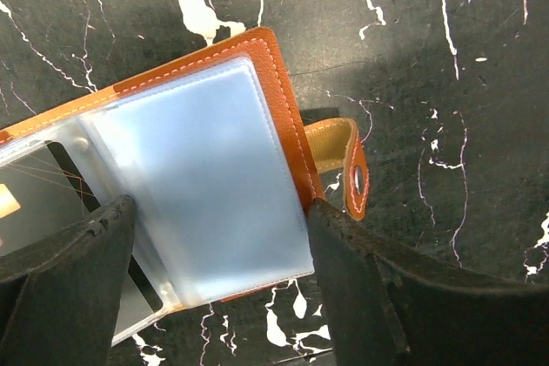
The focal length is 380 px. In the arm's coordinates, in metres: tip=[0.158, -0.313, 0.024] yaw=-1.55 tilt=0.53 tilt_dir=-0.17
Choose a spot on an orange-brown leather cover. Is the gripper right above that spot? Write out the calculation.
Orange-brown leather cover: at (254, 44)
Where the gripper would land: (219, 205)
Gap right in the image ≈ 0.011 m
Gap up in the image ≈ 0.061 m
Image right, in the arm's axes = (cos(yaw), sin(yaw)) = (cos(-1.55), sin(-1.55)) = (0.021, -1.000)
Image up, in the arm's axes = (-sin(yaw), cos(yaw)) = (1.000, 0.021)
Move = gap right · image right + gap up · image up = 0.011 · (0.021, -1.000) + 0.061 · (1.000, 0.021) = (0.061, -0.010) m
Goal = tip + move = (0.158, -0.313) + (0.061, -0.010) = (0.219, -0.323) m
Distance to move = √(0.061² + (-0.010)²) = 0.062 m
Lined up (within 0.02 m)? 0.062 ≥ 0.02, so no
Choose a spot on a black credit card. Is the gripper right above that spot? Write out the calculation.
Black credit card: at (30, 198)
Where the gripper would land: (219, 205)
Gap right in the image ≈ -0.070 m
Gap up in the image ≈ 0.007 m
Image right, in the arm's axes = (cos(yaw), sin(yaw)) = (cos(-1.55), sin(-1.55)) = (0.021, -1.000)
Image up, in the arm's axes = (-sin(yaw), cos(yaw)) = (1.000, 0.021)
Move = gap right · image right + gap up · image up = -0.070 · (0.021, -1.000) + 0.007 · (1.000, 0.021) = (0.006, 0.070) m
Goal = tip + move = (0.158, -0.313) + (0.006, 0.070) = (0.164, -0.243) m
Distance to move = √(0.006² + 0.070²) = 0.070 m
Lined up (within 0.02 m)? 0.070 ≥ 0.02, so no
